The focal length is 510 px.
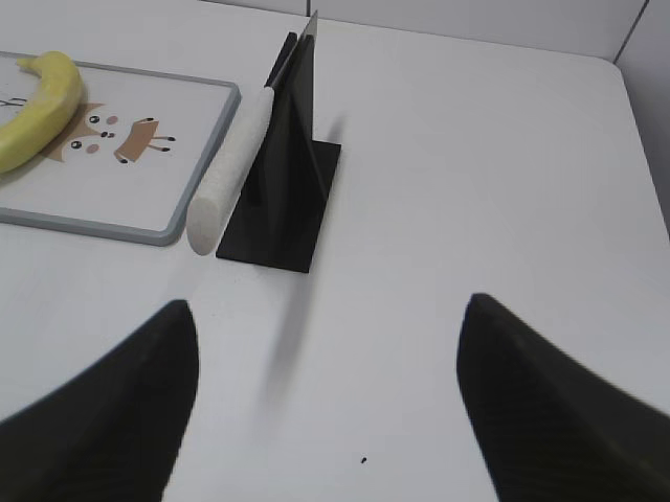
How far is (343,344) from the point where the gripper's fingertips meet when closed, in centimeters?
26.8

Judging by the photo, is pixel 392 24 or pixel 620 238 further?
pixel 392 24

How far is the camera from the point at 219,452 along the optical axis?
33.1cm

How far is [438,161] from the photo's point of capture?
51.2 centimetres

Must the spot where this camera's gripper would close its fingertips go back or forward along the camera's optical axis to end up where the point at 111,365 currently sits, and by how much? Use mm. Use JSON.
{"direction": "back", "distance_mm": 33}

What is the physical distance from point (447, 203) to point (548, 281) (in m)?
0.111

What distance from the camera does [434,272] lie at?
1.401 ft

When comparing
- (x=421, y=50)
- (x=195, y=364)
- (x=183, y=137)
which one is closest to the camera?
(x=195, y=364)

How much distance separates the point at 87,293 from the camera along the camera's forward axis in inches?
15.66

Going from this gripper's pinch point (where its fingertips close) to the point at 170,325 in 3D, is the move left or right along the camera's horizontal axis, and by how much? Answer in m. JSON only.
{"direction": "left", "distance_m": 0.032}

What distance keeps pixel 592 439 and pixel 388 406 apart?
0.993 ft

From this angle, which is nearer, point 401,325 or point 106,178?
point 401,325

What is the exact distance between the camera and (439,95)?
22.81 inches

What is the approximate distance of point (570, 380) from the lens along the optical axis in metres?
0.083

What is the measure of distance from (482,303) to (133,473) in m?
0.074

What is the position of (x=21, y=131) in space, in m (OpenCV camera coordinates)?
(-0.279, -0.089, 0.459)

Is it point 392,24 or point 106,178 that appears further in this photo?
point 392,24

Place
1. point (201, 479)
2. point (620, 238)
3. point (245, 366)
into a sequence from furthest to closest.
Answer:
point (620, 238) > point (245, 366) > point (201, 479)

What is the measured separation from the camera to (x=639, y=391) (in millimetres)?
371

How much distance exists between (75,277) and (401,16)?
0.489 m

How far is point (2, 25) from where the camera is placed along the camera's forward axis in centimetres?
61.9

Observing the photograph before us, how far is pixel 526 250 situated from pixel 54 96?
0.456 metres

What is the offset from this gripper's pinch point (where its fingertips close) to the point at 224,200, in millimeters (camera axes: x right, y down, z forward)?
(-59, -42, 153)

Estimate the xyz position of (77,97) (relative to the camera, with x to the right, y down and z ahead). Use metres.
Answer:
(-0.258, -0.133, 0.515)

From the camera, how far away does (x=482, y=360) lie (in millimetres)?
107

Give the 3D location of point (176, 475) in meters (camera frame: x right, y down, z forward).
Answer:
(-0.100, 0.152, 0.322)

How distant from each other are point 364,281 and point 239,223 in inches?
4.64
